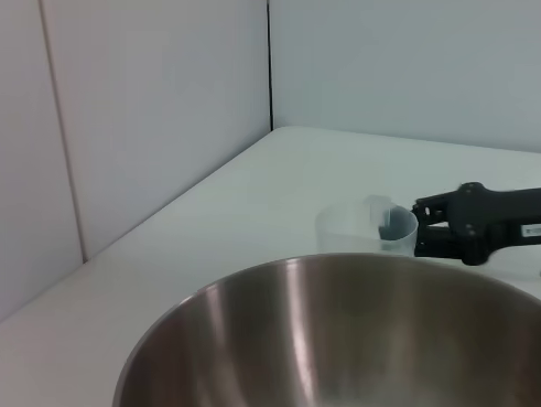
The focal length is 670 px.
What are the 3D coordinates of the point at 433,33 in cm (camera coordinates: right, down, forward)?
(18.9, -19.7, 77.5)

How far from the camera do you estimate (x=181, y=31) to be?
2.168 ft

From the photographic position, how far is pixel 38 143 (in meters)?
0.50

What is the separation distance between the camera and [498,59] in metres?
0.76

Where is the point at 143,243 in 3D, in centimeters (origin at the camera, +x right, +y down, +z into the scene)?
(-11.2, 3.5, 60.1)

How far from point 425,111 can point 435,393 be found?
499 millimetres

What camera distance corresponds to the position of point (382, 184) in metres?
0.70

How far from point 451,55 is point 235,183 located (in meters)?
0.30

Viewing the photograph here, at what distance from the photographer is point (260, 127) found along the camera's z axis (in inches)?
34.24

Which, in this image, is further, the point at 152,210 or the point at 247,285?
the point at 152,210

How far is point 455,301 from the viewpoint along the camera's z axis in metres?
0.38

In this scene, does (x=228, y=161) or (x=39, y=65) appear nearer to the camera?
(x=39, y=65)

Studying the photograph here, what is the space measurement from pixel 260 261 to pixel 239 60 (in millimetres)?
312

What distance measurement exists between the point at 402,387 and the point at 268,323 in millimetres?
87

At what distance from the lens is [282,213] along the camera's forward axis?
2.119ft

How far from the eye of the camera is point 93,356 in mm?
455

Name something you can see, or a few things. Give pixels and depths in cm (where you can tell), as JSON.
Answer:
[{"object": "white panelled wall", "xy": [149, 83], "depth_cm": 62.2}, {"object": "grain cup", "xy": [364, 228]}]

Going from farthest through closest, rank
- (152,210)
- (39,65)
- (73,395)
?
(152,210)
(39,65)
(73,395)
